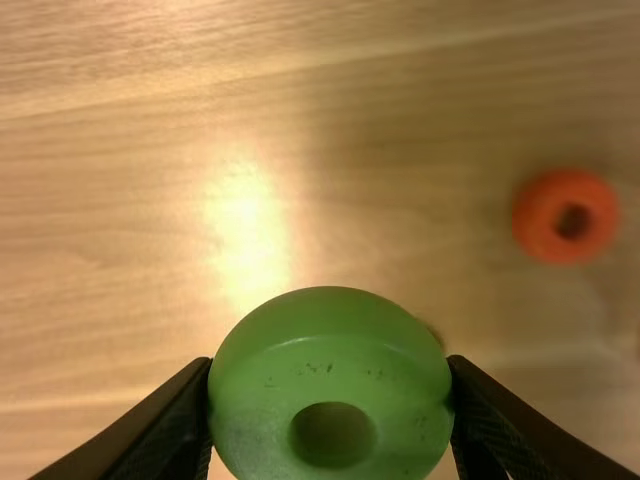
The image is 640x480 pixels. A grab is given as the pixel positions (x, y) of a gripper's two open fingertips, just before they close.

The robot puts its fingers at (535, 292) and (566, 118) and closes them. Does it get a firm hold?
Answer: Yes

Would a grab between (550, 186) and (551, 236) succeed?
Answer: No

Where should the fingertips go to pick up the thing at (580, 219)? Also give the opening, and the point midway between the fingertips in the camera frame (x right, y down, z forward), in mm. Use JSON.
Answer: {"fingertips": [[511, 268], [595, 148]], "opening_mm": 64, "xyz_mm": [106, -12, 180]}

